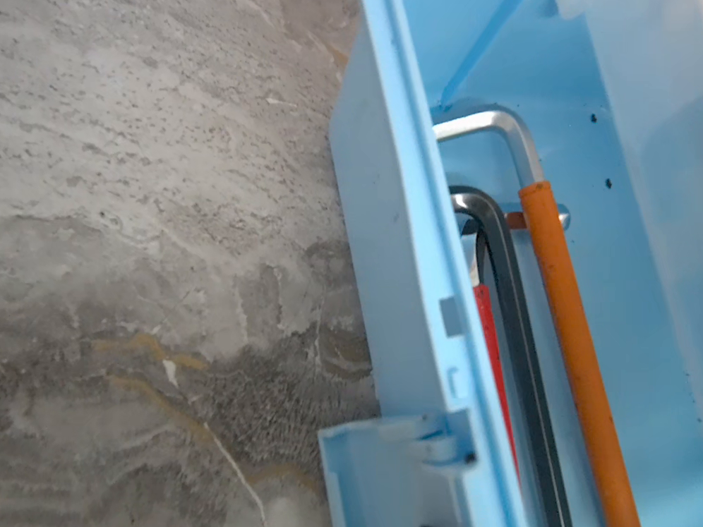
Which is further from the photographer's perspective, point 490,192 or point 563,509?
point 490,192

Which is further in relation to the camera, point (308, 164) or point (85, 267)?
point (308, 164)

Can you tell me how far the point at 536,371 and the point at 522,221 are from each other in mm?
53

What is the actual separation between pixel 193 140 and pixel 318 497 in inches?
4.34

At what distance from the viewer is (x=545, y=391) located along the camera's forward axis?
0.539 ft

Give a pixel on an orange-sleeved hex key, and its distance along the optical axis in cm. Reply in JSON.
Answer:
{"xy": [590, 398], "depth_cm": 15.4}

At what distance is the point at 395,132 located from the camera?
94 mm

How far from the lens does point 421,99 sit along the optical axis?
95 millimetres

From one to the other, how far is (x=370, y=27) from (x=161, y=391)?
10.5cm

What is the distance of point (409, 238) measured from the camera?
9.2 centimetres

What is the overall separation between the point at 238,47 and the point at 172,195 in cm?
5.5

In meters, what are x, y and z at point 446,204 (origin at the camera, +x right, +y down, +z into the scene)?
(0.019, -0.010, 0.090)

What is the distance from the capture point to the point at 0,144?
147mm

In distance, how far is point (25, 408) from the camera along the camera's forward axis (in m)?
0.131

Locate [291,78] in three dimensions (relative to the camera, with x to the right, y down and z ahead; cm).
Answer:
(-1.9, -6.0, 17.4)

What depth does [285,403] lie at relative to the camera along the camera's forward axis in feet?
0.477

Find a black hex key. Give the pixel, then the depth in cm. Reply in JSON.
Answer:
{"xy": [523, 363], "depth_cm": 15.7}

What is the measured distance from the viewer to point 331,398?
0.488 ft

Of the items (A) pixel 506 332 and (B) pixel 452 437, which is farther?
(A) pixel 506 332
